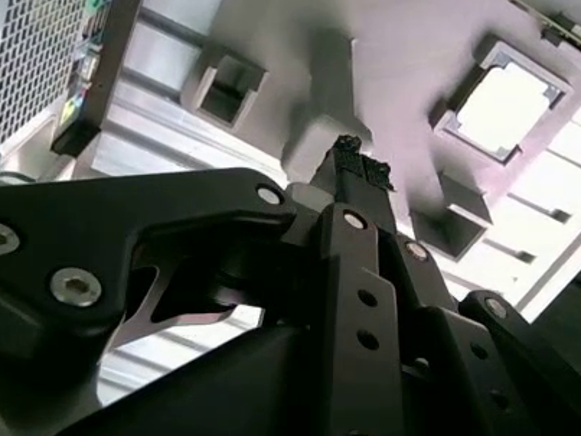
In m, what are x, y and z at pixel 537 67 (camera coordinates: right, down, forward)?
(0.142, -0.087, 0.323)

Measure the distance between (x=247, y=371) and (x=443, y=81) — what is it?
0.993ft

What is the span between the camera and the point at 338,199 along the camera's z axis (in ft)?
0.452

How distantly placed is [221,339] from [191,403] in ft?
1.374

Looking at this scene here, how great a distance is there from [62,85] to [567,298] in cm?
145.3

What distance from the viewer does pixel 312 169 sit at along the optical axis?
0.740 feet

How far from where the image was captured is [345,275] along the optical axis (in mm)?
96

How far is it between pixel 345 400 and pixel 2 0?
0.188 meters

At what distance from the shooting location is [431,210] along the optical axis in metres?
0.392

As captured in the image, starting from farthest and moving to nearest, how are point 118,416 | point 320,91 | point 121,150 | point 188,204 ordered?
point 121,150
point 320,91
point 188,204
point 118,416

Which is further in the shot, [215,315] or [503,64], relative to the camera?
[503,64]

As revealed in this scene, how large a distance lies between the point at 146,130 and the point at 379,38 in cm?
16.2

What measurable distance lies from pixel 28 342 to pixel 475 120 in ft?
1.031

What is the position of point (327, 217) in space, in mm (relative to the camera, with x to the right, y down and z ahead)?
(8, 0, 120)

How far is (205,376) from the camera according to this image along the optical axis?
0.073 m

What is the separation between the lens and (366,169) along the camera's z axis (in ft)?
0.515

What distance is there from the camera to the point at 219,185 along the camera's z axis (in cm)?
11.0

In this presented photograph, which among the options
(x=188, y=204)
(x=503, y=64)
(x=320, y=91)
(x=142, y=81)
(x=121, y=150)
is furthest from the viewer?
(x=121, y=150)

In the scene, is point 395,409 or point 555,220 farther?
point 555,220

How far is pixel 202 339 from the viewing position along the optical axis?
0.477m

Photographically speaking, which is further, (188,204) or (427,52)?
(427,52)

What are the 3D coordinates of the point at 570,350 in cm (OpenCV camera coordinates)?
(77.6, 36.6, 155.6)

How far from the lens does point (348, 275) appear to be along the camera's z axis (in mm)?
97
